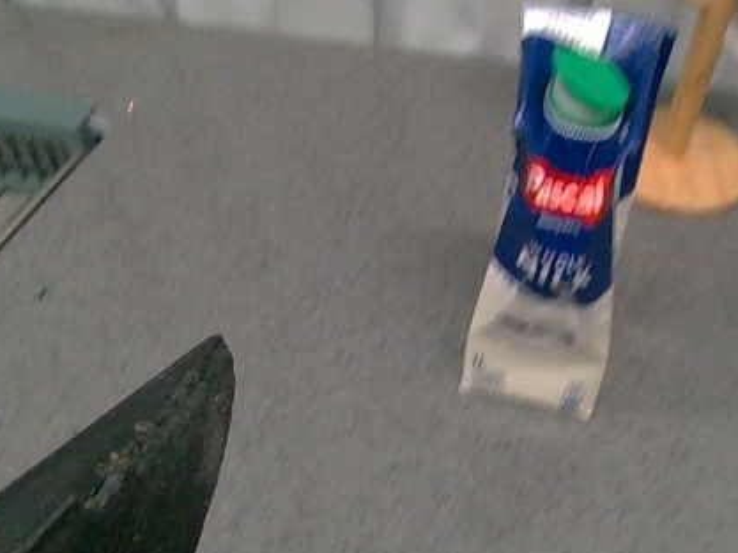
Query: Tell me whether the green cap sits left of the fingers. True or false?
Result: false
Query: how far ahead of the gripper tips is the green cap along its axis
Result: 181 mm
